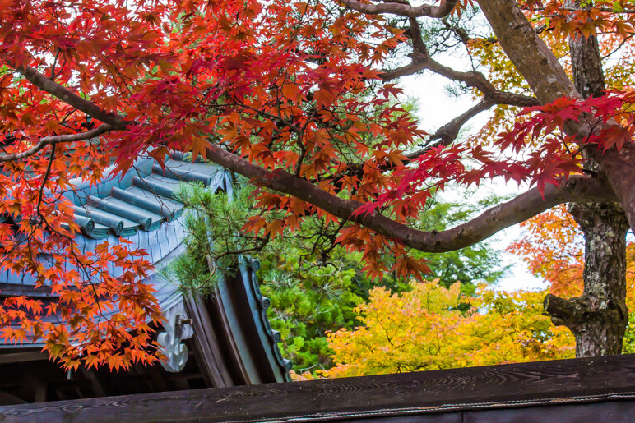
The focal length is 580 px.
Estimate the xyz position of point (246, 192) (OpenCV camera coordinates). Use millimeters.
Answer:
(-689, -187, 5729)

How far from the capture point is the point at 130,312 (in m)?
4.22

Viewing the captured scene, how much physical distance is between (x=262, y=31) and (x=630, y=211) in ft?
13.1

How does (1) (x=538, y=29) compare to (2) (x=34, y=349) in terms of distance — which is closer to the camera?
(2) (x=34, y=349)

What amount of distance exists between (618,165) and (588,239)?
371cm

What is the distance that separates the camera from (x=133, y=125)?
2678 millimetres

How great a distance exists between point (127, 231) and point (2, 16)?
2.39 m

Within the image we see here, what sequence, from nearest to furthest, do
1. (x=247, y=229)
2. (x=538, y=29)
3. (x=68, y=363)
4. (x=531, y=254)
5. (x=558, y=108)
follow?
1. (x=558, y=108)
2. (x=247, y=229)
3. (x=68, y=363)
4. (x=538, y=29)
5. (x=531, y=254)

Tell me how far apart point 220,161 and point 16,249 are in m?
2.13

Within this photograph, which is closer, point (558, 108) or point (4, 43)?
point (558, 108)

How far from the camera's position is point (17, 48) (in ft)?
8.52

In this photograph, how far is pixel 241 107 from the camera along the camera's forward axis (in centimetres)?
284

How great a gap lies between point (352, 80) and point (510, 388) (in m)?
1.71

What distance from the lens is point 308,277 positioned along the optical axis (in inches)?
195

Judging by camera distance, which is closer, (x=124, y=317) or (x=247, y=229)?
(x=247, y=229)

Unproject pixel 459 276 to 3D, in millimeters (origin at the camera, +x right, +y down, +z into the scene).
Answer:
(3689, 1685, 15053)

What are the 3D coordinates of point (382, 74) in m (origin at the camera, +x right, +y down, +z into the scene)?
(0.47, -0.99, 4.15)

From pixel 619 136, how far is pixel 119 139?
200cm

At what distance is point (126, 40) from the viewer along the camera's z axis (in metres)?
2.81

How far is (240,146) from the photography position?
3.01m

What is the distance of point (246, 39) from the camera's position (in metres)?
4.29

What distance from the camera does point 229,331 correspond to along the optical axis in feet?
17.0

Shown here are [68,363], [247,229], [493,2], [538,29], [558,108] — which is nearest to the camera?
[558,108]
